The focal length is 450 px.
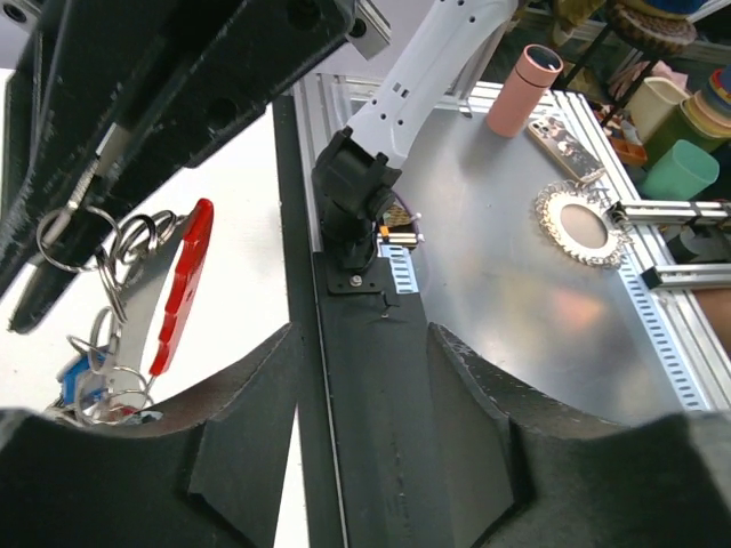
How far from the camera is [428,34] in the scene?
1.369 feet

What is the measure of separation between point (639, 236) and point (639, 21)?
122.0 centimetres

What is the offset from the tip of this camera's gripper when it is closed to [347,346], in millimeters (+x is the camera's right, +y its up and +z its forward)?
(-21, -57, 357)

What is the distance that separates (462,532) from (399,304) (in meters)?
0.452

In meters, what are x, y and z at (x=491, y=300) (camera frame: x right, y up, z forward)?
(0.163, -0.026, 0.592)

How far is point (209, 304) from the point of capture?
0.493 metres

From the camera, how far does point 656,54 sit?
153.1 centimetres

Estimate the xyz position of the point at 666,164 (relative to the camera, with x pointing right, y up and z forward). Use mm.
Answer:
(1352, 525, 2007)

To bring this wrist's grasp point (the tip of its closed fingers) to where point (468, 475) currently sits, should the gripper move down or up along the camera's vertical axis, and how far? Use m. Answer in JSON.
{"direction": "down", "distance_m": 0.022}

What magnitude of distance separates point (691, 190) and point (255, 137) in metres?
2.093

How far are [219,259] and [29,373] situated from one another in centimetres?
21.2

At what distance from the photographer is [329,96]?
70.7 centimetres

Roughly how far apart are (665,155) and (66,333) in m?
2.397

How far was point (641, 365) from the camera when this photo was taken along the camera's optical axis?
0.603 m

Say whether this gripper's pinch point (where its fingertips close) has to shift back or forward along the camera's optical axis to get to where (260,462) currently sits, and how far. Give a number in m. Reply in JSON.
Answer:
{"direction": "back", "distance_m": 0.055}

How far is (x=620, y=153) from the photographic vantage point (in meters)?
2.125

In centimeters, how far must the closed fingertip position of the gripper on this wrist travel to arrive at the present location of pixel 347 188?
33.7

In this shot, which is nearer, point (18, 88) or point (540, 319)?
point (18, 88)

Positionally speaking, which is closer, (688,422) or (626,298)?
(688,422)

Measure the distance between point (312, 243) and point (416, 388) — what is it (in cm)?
21.7

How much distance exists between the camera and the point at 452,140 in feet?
2.393

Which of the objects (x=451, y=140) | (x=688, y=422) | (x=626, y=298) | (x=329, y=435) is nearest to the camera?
(x=688, y=422)

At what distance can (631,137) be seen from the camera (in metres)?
2.198

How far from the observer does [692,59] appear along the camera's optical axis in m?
2.629

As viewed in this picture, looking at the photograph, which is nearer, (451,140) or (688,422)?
(688,422)

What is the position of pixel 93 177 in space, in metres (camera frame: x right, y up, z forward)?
(-0.071, 0.027, 0.114)

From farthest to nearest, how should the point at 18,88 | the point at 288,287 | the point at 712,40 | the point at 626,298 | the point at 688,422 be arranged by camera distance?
1. the point at 712,40
2. the point at 626,298
3. the point at 288,287
4. the point at 18,88
5. the point at 688,422
